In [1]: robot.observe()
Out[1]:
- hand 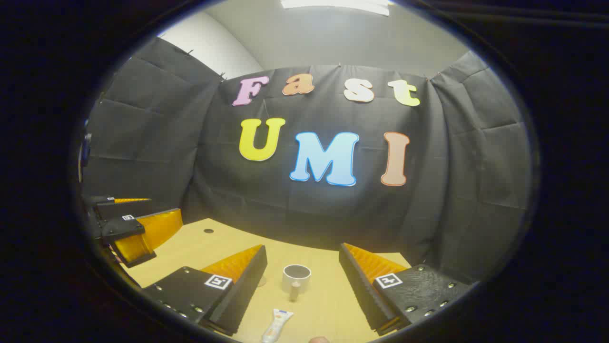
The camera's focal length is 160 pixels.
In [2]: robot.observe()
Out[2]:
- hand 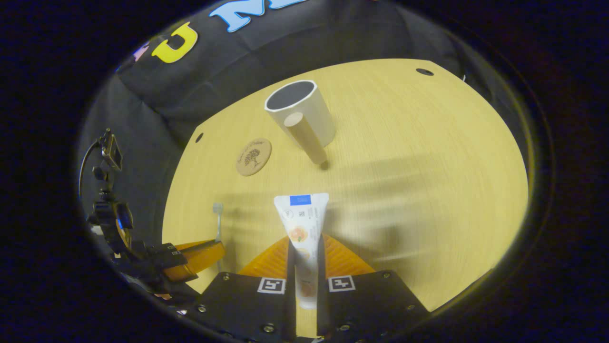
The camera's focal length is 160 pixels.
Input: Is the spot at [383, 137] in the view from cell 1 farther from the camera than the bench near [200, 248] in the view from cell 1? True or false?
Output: true
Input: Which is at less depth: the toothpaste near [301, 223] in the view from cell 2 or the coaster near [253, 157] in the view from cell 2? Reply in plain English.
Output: Should be the toothpaste.
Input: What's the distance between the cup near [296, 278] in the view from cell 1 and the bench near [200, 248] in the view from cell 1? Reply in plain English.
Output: Straight line: 420 millimetres.
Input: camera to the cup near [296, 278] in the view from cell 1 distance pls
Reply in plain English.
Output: About 298 millimetres from the camera.
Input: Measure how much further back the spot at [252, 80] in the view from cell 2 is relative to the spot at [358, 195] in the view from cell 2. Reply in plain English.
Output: I'd say 312 millimetres.
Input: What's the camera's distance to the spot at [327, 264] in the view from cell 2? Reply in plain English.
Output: Approximately 90 millimetres.
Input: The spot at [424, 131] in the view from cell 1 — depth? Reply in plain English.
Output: I'd say 680 millimetres.
